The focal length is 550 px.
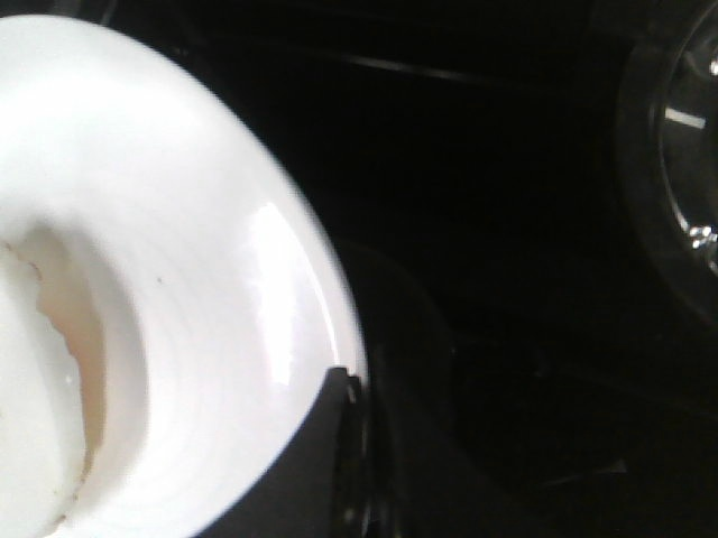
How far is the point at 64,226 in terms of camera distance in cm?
14.4

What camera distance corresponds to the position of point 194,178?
0.421ft

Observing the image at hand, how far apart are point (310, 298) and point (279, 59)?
0.17 metres

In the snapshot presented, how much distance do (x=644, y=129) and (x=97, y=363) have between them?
0.662 ft

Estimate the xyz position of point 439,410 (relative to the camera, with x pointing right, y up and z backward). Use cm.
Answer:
(3.3, -6.1, -21.7)

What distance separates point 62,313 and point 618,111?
20.2 cm

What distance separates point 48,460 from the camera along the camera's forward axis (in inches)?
5.62

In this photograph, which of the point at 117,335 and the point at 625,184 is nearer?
the point at 117,335

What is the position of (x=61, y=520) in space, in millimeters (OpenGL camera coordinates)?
(-77, -69, -145)

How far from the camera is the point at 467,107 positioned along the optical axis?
0.23m

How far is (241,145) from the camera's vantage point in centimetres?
12.2

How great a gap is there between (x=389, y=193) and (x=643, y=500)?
14.8 centimetres

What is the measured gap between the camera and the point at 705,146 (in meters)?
0.20

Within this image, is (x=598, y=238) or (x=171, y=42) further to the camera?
(x=171, y=42)

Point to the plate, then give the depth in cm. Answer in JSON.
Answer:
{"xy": [202, 290], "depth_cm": 13.4}

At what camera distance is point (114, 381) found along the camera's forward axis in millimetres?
144

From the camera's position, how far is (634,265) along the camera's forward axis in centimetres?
20.9

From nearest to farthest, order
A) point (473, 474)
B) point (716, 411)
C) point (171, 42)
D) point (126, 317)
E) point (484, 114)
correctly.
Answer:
point (473, 474) → point (126, 317) → point (716, 411) → point (484, 114) → point (171, 42)
